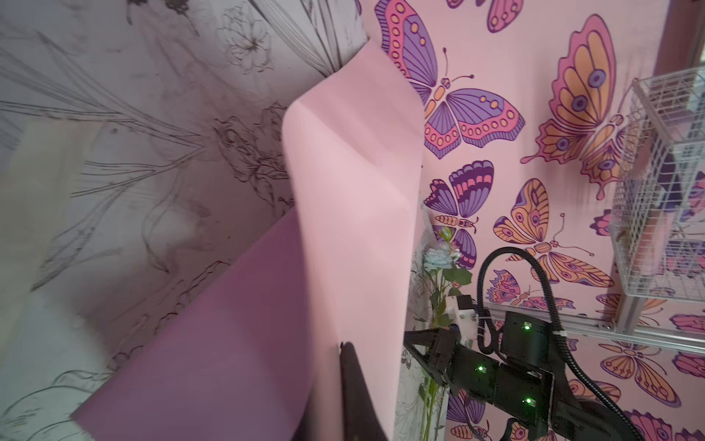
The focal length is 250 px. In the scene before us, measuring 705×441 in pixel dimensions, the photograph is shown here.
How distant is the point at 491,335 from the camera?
1.269 ft

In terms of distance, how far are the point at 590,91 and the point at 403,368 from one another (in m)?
0.536

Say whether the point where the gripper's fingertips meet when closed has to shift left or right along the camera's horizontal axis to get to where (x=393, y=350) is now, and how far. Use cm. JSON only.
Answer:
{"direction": "right", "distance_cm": 3.2}

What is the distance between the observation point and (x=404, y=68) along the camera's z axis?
46.2 centimetres

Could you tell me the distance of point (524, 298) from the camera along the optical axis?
770 mm

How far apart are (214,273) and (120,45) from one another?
0.513ft

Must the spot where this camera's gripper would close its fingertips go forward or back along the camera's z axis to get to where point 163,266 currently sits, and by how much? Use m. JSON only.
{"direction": "forward", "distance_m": 0.077}

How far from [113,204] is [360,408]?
0.177m

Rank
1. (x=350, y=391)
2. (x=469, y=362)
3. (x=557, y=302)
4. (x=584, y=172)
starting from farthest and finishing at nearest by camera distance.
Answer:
(x=557, y=302)
(x=584, y=172)
(x=469, y=362)
(x=350, y=391)

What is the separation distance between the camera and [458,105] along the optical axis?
18.58 inches

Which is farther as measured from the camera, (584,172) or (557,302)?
(557,302)

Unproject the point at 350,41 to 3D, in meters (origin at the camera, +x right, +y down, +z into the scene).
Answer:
(0.019, -0.248, 0.378)

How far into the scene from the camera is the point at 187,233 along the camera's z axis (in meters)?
0.184

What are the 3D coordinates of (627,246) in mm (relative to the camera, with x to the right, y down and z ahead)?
(432, 43, 370)

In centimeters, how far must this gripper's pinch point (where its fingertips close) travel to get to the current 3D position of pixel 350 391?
2.8

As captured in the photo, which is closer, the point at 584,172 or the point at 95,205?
the point at 95,205

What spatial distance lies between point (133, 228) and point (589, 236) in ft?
2.607

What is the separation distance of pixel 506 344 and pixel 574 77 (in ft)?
1.289

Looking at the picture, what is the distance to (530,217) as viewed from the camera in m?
0.575

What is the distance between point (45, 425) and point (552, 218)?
0.771 meters

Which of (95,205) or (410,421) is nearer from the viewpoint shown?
(95,205)

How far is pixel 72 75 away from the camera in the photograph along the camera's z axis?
0.141 m

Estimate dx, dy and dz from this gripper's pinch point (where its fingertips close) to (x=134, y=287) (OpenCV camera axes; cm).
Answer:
(-12.9, -0.8, 6.4)

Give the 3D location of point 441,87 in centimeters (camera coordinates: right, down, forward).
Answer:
(19.3, -22.3, 46.1)

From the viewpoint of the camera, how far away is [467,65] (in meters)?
0.424

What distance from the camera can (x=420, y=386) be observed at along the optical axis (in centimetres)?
54.3

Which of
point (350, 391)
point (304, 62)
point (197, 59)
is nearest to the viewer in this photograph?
point (350, 391)
